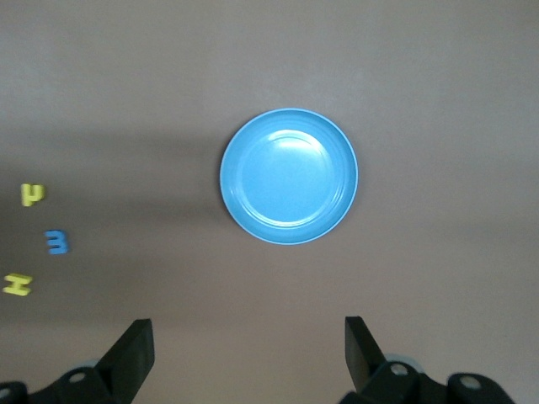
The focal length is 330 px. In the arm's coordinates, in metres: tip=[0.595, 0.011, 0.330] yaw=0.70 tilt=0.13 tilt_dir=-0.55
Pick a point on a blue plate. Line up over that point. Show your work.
Blue plate: at (290, 174)
Going straight down, the gripper lands at: (252, 191)
Gap right in the picture ≈ 0.058 m
Gap up in the picture ≈ 0.023 m
Picture right, in the arm's axes = (cos(yaw), sin(yaw)) = (cos(0.70), sin(0.70)) = (0.765, 0.644)
Picture up, in the arm's axes = (-sin(yaw), cos(yaw)) = (-0.644, 0.765)
Move = gap right * picture right + gap up * picture up = 0.058 * (0.765, 0.644) + 0.023 * (-0.644, 0.765) = (0.030, 0.055) m
New position = tip + move = (0.595, 0.011) + (0.030, 0.055) = (0.625, 0.066) m
Distance to move = sqrt(0.030^2 + 0.055^2) = 0.063 m
Lined up before moving (within 0.02 m)? 0.063 >= 0.02, so no
